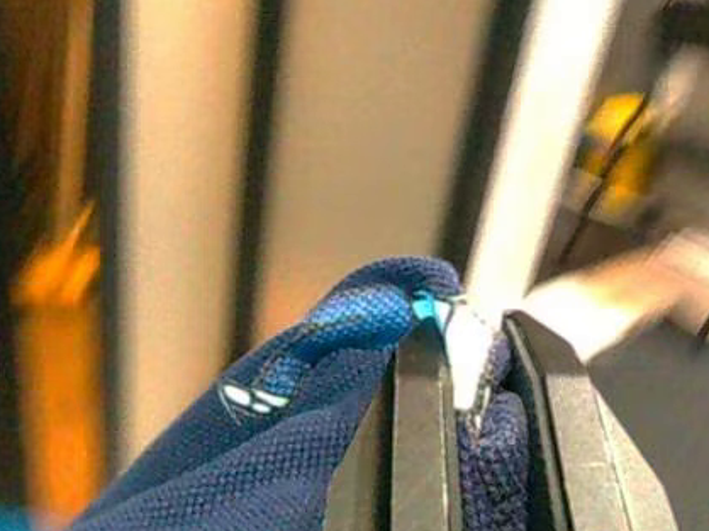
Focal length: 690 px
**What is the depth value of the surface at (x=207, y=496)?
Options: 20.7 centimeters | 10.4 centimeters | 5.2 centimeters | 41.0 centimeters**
10.4 centimeters

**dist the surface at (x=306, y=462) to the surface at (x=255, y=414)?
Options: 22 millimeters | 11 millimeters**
22 millimeters

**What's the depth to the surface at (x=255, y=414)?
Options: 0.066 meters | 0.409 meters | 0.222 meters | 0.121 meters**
0.121 meters

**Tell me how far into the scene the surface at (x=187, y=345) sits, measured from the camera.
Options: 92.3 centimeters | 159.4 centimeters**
92.3 centimeters

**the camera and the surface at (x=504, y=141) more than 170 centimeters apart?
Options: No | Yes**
No

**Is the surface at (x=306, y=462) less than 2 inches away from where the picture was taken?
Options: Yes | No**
No

